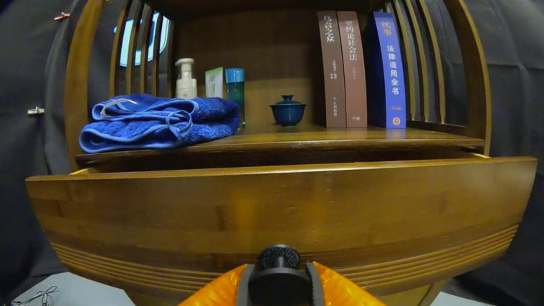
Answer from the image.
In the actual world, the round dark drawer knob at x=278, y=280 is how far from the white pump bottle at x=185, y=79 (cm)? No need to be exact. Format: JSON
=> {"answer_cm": 45}
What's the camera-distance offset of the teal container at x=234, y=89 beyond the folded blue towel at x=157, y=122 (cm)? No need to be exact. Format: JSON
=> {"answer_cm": 22}
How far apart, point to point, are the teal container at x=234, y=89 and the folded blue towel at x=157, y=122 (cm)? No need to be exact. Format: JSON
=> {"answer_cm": 25}
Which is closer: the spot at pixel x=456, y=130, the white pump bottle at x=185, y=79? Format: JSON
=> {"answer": "spot at pixel x=456, y=130"}
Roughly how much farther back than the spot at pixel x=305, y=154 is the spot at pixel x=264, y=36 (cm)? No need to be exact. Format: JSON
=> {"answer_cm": 31}
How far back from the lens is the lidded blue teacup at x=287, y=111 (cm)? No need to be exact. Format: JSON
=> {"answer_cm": 44}
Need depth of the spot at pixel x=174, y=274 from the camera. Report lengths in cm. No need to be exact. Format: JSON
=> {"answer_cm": 15}
